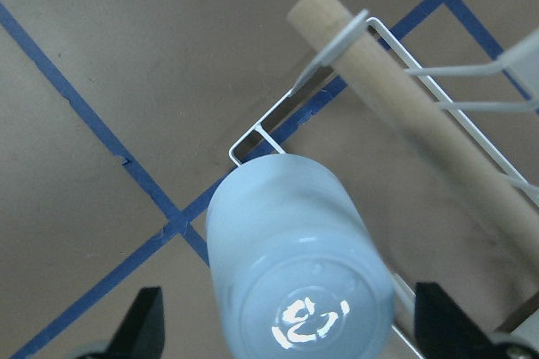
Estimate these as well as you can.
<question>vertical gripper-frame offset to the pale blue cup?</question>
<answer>1.8 centimeters up in the wrist view.</answer>
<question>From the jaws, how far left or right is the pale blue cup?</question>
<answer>Close to 0.3 centimeters right.</answer>
